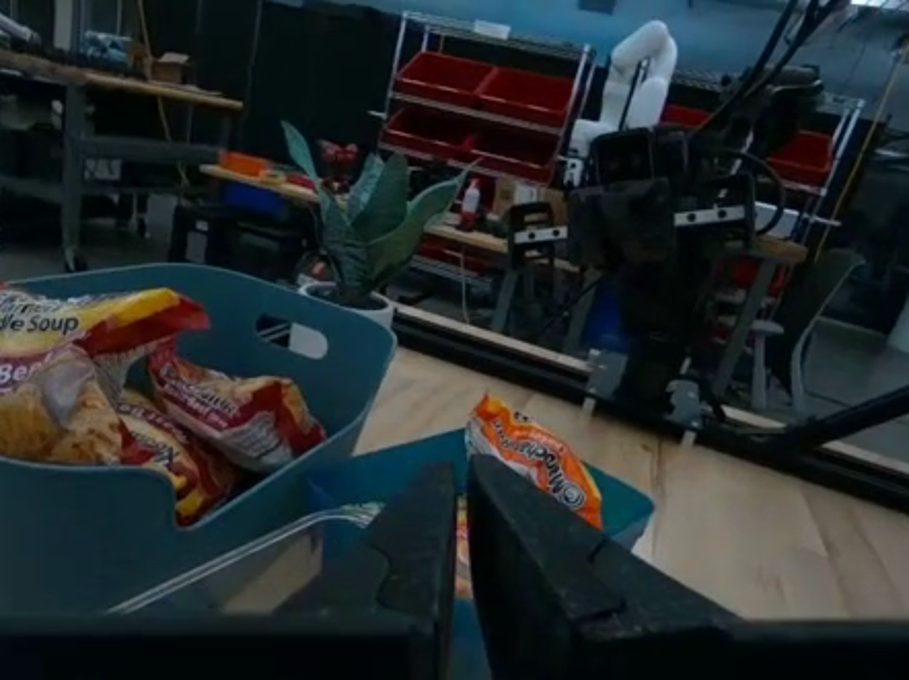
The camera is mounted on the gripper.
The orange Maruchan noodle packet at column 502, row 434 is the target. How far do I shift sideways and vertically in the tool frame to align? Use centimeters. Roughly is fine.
Right: 4 cm, then down: 12 cm.
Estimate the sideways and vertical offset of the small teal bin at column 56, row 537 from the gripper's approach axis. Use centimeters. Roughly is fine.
Left: 14 cm, then down: 8 cm.
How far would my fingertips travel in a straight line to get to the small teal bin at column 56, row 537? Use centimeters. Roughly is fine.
~19 cm.
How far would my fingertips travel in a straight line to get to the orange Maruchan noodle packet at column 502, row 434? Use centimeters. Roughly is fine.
~30 cm.
